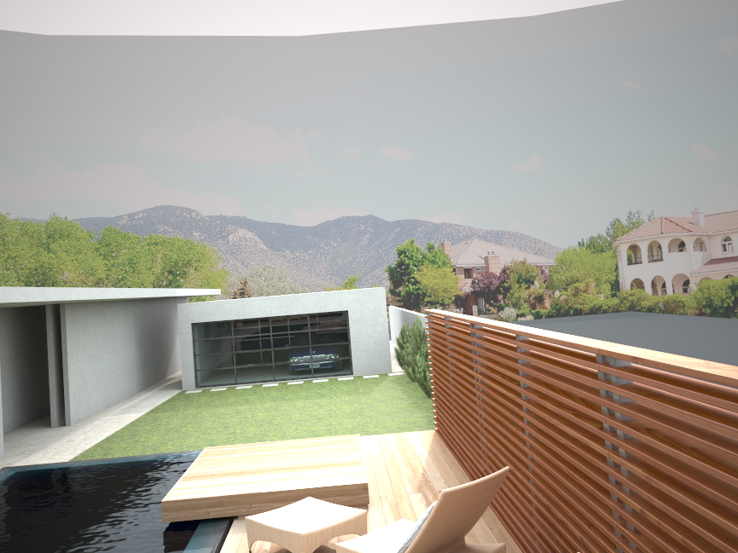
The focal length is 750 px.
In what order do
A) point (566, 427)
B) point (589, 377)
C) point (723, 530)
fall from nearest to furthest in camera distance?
1. point (723, 530)
2. point (589, 377)
3. point (566, 427)

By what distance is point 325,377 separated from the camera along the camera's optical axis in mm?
24726

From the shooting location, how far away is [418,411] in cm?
1666

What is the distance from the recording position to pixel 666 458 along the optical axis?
3272 mm

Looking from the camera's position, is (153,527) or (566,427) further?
(153,527)

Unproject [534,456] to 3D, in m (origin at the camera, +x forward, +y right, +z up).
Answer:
(5.33, 1.14, -1.24)

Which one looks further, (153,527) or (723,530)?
(153,527)

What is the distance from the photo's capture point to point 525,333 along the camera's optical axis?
5.24 m

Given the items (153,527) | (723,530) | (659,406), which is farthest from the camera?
(153,527)

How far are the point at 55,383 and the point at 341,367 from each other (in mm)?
9301

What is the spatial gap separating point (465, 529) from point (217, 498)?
9.60 ft

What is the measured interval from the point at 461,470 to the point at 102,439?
10.1m

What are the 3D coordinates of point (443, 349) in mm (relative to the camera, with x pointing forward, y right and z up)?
(9459, 918, -907)

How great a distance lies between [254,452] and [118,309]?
15.1m

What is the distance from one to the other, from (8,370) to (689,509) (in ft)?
60.6

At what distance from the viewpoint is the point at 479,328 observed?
731 centimetres

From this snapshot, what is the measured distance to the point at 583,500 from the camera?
4.32 m

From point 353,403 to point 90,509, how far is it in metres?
10.7

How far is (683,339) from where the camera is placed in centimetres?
3278

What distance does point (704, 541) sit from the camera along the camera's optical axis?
9.88 feet

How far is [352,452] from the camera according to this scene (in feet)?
29.1

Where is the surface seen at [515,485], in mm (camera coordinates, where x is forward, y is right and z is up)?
(6218, 1177, -1676)

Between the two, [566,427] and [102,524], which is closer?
[566,427]
